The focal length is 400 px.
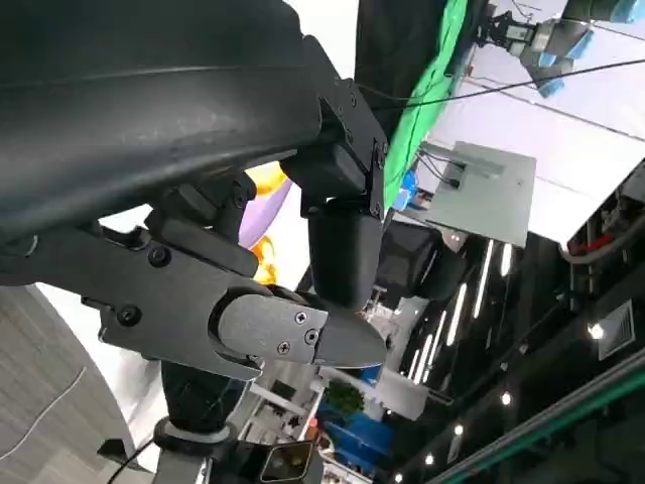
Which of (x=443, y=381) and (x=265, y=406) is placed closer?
(x=265, y=406)

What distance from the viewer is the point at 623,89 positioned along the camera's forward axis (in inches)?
74.14

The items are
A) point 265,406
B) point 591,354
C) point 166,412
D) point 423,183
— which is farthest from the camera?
point 265,406

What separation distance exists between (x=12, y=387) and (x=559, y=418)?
150.66 inches

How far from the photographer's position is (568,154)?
85.84 inches

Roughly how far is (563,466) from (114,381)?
402.6cm

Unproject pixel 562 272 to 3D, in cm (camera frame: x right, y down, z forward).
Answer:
(292.2, 36.6, 489.7)

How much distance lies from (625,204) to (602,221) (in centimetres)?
43.7

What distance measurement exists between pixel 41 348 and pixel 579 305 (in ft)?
15.406

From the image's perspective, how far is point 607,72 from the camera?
6.113 feet

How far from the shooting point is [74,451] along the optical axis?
1.486 m

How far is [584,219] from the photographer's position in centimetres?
237.6

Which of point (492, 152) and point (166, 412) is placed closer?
point (166, 412)

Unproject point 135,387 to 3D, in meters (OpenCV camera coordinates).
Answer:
(-0.172, 0.130, 0.353)

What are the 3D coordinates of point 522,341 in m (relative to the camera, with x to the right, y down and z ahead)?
(2.287, 1.154, 4.633)

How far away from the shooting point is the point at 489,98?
85.47 inches

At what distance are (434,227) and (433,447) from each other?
4.052 meters

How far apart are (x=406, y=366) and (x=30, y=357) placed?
5.510m

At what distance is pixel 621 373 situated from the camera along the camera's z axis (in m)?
2.856

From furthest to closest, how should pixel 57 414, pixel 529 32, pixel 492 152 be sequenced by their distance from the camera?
pixel 492 152 → pixel 57 414 → pixel 529 32

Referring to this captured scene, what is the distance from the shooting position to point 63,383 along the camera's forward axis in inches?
51.85

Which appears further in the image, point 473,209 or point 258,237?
point 473,209

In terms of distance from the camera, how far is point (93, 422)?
5.053 ft
